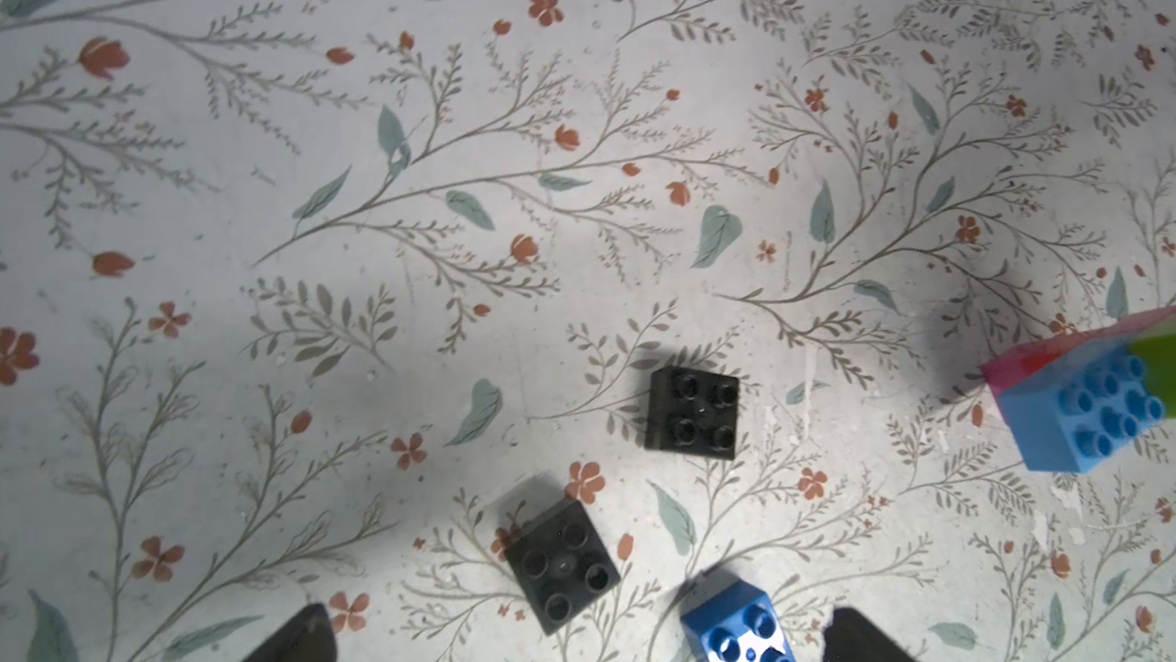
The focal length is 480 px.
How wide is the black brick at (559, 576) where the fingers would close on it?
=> approximately 0.031 metres
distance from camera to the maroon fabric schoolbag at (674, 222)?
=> I don't see a maroon fabric schoolbag.
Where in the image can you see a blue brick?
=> (740, 647)
